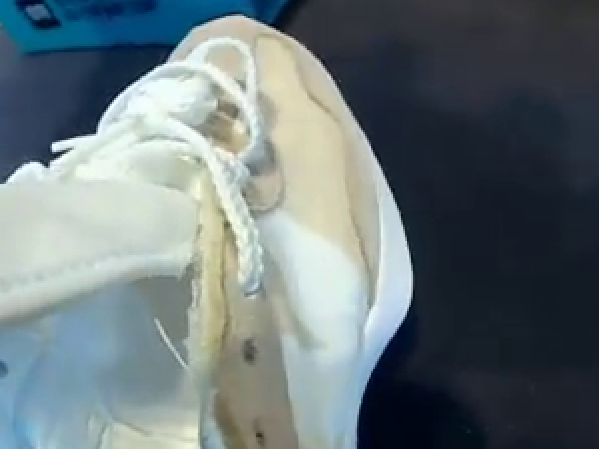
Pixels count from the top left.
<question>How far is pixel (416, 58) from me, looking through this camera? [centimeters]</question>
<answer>Maybe 31.4 centimeters.</answer>
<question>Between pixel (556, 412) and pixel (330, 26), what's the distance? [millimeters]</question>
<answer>It's about 341 millimeters.</answer>
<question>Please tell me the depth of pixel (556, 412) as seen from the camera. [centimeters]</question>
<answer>The camera is 18.6 centimeters from pixel (556, 412).</answer>
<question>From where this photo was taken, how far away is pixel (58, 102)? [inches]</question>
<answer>It's about 14.9 inches away.</answer>
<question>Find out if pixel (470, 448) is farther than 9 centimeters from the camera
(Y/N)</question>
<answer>Y.</answer>
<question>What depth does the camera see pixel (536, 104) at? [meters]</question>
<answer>About 0.280 meters.</answer>
